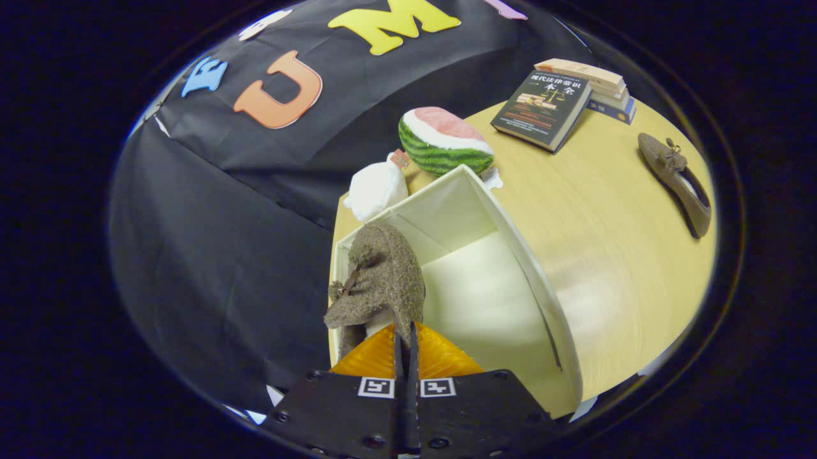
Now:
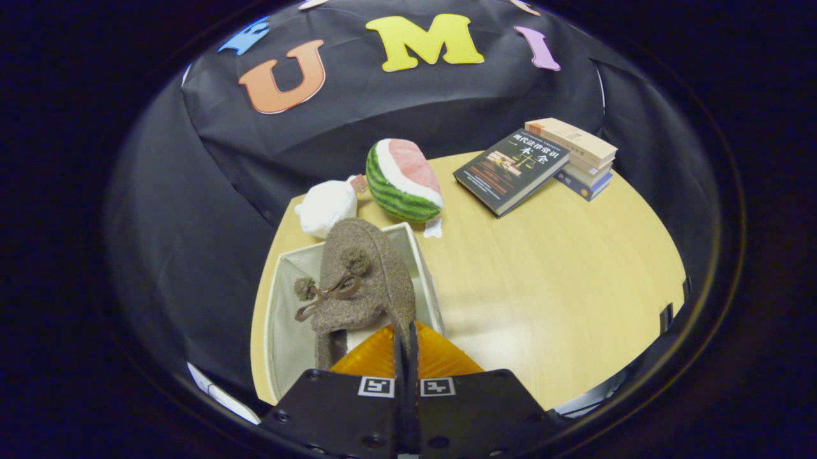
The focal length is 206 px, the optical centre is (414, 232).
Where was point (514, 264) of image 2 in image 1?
[589, 199]
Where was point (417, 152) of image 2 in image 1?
[446, 112]
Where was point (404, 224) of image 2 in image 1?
[463, 167]
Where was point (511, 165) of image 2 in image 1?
[543, 101]
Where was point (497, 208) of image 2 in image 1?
[549, 144]
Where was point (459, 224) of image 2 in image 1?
[517, 169]
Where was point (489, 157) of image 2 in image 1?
[518, 100]
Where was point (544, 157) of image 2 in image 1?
[569, 88]
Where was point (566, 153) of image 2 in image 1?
[586, 83]
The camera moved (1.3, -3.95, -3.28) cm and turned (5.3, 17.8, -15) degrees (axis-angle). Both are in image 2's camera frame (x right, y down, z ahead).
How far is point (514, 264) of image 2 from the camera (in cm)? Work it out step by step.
Match in image 1: (589, 199)
Lens distortion: too large to triangulate
Estimated depth ~ 33.6 cm
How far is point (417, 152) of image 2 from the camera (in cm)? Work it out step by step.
Match in image 1: (446, 112)
Lens distortion: too large to triangulate
Estimated depth ~ 44.7 cm
